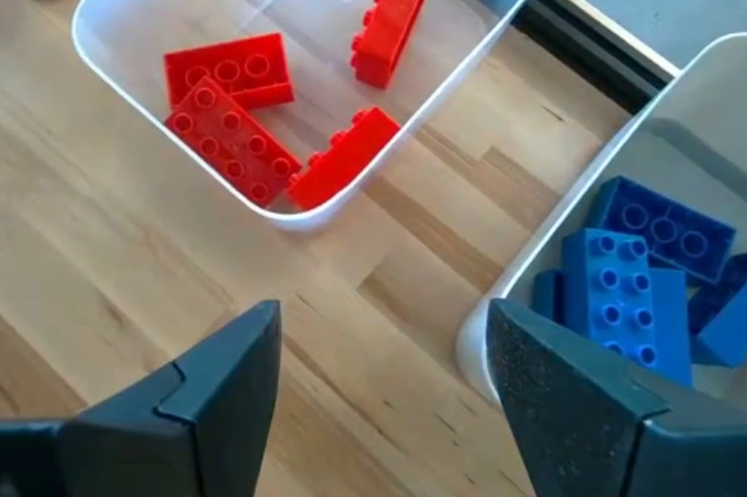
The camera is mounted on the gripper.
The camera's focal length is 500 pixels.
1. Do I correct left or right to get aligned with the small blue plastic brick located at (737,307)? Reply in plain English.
To grasp the small blue plastic brick located at (737,307), the jaws have to slide right.
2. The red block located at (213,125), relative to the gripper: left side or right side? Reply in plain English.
The red block located at (213,125) lies to the gripper's left.
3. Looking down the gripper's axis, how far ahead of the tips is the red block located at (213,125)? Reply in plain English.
Only counting the approach direction, the red block located at (213,125) is forward of the fingertip plane by 149 mm.
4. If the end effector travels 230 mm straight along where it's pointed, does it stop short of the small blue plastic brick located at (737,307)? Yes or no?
No
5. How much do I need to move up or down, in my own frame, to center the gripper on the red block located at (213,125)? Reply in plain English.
In the wrist view, the vertical jog that puts the tool tip in line with the red block located at (213,125) is 22 mm up.
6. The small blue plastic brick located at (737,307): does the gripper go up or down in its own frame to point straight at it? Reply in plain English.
In gripper coordinates, pointing straight at the small blue plastic brick located at (737,307) requires the gripper to move down.
